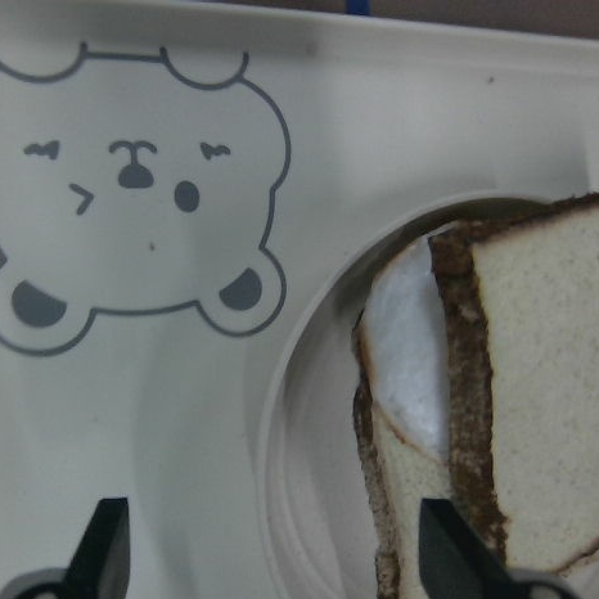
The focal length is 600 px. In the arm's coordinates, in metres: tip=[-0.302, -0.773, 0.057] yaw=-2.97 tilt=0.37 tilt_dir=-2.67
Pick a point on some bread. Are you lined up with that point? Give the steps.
Bread: at (536, 288)
Spot straight below the gripper: (205, 471)
Gap right in the picture ~ 0.094 m
Gap up in the picture ~ 0.063 m
Picture right, in the arm's axes = (cos(yaw), sin(yaw)) = (cos(-2.97), sin(-2.97)) = (-0.985, -0.171)
Picture up, in the arm's axes = (-sin(yaw), cos(yaw)) = (0.171, -0.985)
Move = gap right * picture right + gap up * picture up = 0.094 * (-0.985, -0.171) + 0.063 * (0.171, -0.985) = (-0.082, -0.078) m
New position = tip + move = (-0.302, -0.773) + (-0.082, -0.078) = (-0.384, -0.851) m
Distance to move = sqrt((-0.082)**2 + (-0.078)**2) = 0.113 m
Lined up (within 0.02 m)? 0.113 >= 0.02, so no
